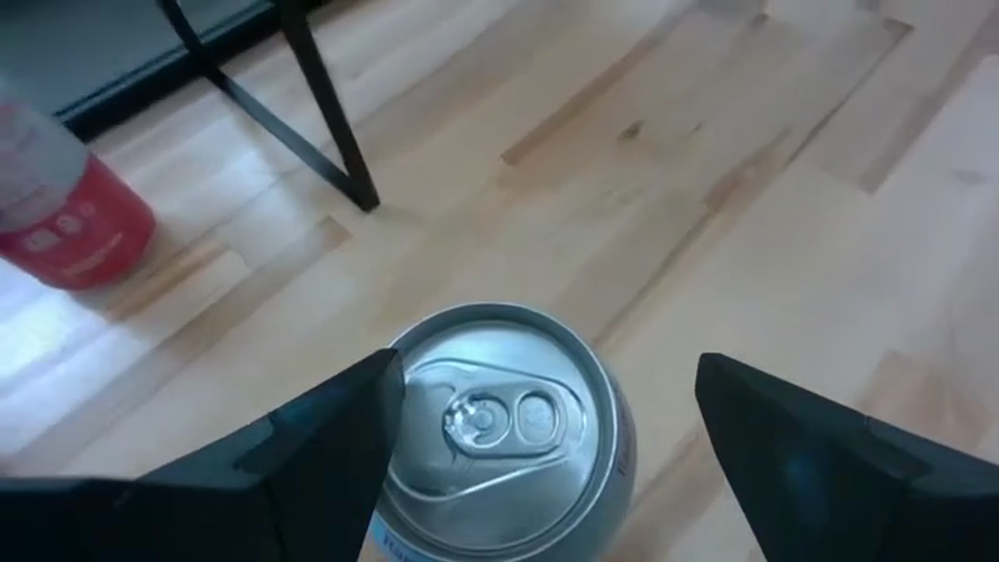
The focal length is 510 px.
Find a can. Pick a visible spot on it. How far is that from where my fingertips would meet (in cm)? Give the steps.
Where the fingertips would meet: at (550, 374), depth ≈ 11.0 cm
Can: at (78, 225), depth ≈ 25.0 cm
Forward = object depth - fingertip depth = 25.0 - 11.0 = 14.0 cm
Right of the fingertips ≈ -22.3 cm
Down from the fingertips ≈ -4.9 cm
Straight-line distance = √(forward² + right² + down²) = √(14.0² + (-22.3)² + (-4.9)²) = 26.8 cm
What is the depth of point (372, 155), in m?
0.308
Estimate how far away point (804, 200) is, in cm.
26.9
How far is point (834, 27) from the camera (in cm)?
33.2
